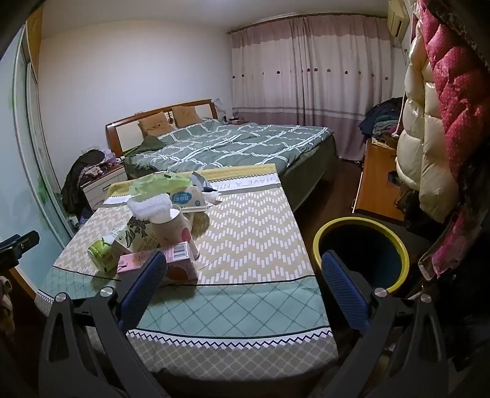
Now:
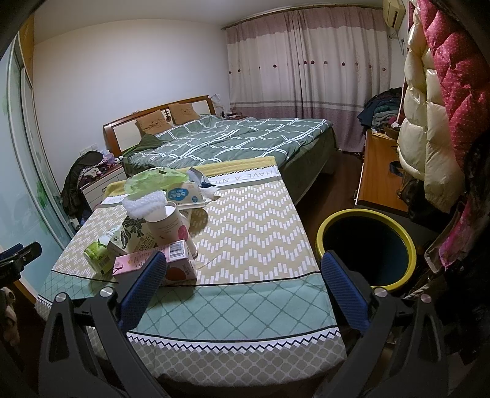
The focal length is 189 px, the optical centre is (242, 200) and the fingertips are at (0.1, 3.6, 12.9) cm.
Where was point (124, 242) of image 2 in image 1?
[128, 242]
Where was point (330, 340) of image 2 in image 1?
[322, 339]
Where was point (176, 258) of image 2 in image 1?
[180, 258]
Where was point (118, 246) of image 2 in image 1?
[123, 245]
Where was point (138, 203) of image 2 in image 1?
[144, 205]
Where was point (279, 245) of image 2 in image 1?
[277, 250]
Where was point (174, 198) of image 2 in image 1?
[178, 201]
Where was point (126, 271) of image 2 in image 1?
[130, 269]
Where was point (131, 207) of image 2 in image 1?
[138, 208]
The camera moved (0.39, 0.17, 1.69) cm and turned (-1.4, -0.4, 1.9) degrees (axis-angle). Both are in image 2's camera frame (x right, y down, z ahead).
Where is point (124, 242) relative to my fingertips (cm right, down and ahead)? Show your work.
Same point in image 1: (128, 242)
Lens distortion: too large to triangulate
Estimated depth ≈ 25.8 cm
Right of the camera ≈ -19.3 cm
Down from the camera ≈ 6.9 cm
Offset = (right, down, depth) − fingertips = (-19.3, 6.9, 25.8) − (0.1, 3.6, 12.9) = (-19.4, 3.3, 12.9) cm
Would the fingertips close on that exact spot? no
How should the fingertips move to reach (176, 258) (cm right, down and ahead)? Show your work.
Same point in image 1: (180, 258)
Lens distortion: small
Corrected for the turn = (180, 258) rotated by (1.4, 0.4, -1.9) degrees = (184, 255)
Shift in x = 184 − 176 = 8 px, too small to triangulate
Estimated depth ≈ 22.8 cm
Right of the camera ≈ -8.6 cm
Down from the camera ≈ 7.6 cm
Offset = (right, down, depth) − fingertips = (-8.6, 7.6, 22.8) − (0.1, 3.6, 12.9) = (-8.7, 4.0, 9.9) cm
Would the fingertips close on that exact spot? no
